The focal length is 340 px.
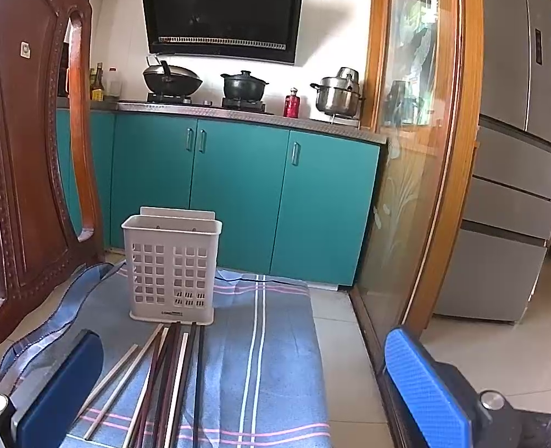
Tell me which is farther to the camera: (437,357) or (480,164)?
(480,164)

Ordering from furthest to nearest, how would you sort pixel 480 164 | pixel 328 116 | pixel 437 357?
pixel 328 116
pixel 480 164
pixel 437 357

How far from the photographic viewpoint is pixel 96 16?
1761 mm

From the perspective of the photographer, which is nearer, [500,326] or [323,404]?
[323,404]

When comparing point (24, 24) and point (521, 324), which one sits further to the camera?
point (521, 324)

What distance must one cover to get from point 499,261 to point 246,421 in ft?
5.212

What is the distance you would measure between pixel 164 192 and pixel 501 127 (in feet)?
5.464

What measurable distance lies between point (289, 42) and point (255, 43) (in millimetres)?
198

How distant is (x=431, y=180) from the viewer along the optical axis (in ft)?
3.205

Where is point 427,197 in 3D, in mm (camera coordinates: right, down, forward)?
(483, -87, 996)

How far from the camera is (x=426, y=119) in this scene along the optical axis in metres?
1.076

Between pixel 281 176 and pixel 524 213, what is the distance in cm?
126.4

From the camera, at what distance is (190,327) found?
0.498 metres

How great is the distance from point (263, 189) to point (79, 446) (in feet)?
4.511

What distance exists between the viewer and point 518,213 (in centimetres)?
138.1

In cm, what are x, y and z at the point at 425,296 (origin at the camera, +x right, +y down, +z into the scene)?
(56.9, 26.6, 116.7)

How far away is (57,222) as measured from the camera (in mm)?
451

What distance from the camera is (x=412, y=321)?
3.623ft

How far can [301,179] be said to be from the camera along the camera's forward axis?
1.540m

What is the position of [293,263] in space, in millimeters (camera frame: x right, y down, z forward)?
(90, 193, 1653)

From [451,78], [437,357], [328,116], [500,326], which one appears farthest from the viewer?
[328,116]

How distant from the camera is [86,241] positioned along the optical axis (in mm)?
538

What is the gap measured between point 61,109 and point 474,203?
180.4 cm
